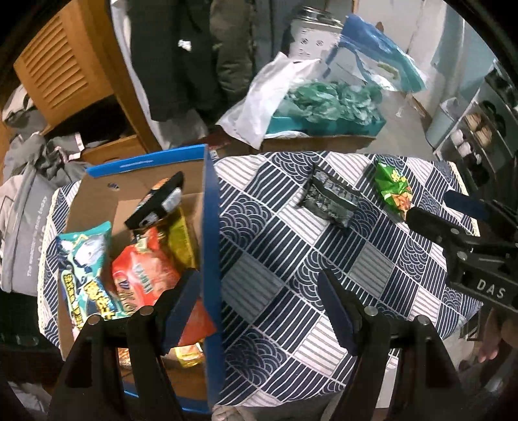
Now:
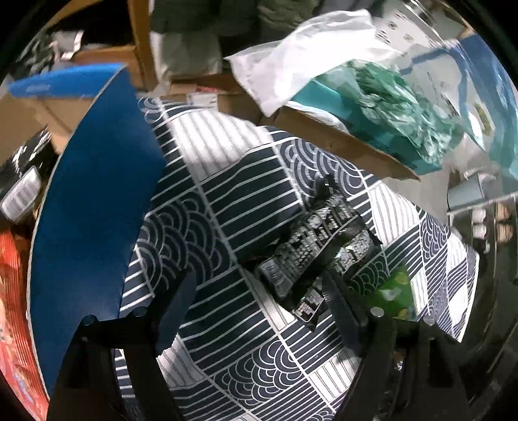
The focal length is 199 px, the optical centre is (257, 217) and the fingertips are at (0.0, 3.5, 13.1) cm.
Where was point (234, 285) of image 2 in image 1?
[277, 224]
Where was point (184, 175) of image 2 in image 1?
[232, 189]
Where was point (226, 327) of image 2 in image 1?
[282, 247]
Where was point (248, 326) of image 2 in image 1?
[293, 244]
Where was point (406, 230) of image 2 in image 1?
[364, 170]
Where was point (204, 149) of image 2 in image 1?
[236, 175]
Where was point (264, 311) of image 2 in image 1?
[298, 234]
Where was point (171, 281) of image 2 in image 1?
[247, 236]
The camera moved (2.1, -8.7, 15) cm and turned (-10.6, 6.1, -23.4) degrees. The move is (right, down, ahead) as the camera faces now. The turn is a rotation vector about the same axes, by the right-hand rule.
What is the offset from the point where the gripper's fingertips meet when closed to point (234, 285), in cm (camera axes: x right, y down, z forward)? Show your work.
Same point in image 1: (277, 224)
Lens distortion: small
Without the rotation = (277, 224) rotated by (10.6, -6.1, 23.4) degrees = (259, 191)
Parallax in y = 191 − 285 = -94 px
Pixels from centre = 191 − 217 = -26 px
Depth = (focal length × move down − pixels from centre × move ahead) ÷ parallax = (199 × (-8.7) − (-26) × 15) ÷ (-94) = (-1731.3 − (-390)) ÷ (-94) = -1341.3 ÷ (-94) = 14.3 cm
Right of the camera ≈ -1.7 cm
Down from the camera ≈ 5.1 cm
Offset = (right, down, depth) − fingertips = (-1.7, 5.1, 14.3) − (0.0, 3.5, 13.1) = (-1.7, 1.6, 1.2) cm
Between the fingers? no
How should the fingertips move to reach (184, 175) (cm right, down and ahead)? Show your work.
Same point in image 1: (232, 189)
Lens distortion: too large to triangulate
Depth by eye ≈ 15.4 cm
Right of the camera ≈ -6.1 cm
Down from the camera ≈ -3.5 cm
Offset = (right, down, depth) − fingertips = (-6.1, -3.5, 15.4) − (0.0, 3.5, 13.1) = (-6.1, -7.0, 2.3) cm
Between the fingers? no
